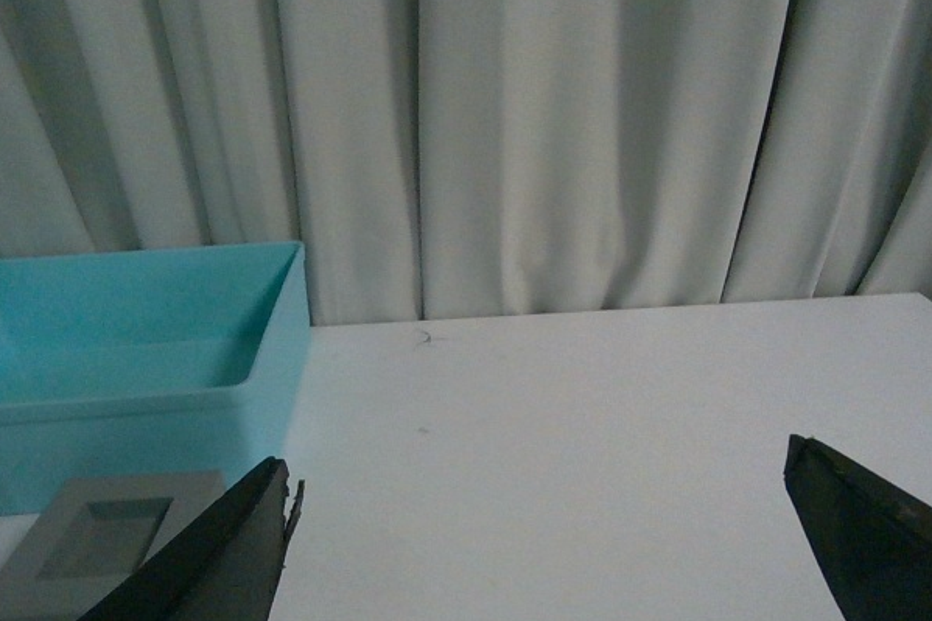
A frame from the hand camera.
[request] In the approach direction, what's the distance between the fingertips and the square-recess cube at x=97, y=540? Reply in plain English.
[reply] 156 millimetres.
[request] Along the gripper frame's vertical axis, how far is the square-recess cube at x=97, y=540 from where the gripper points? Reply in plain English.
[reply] A correction of 203 millimetres down.
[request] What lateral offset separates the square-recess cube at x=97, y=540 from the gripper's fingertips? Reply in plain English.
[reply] That's 210 millimetres left.
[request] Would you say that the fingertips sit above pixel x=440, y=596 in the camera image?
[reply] Yes.
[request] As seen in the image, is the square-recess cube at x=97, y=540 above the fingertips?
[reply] No.
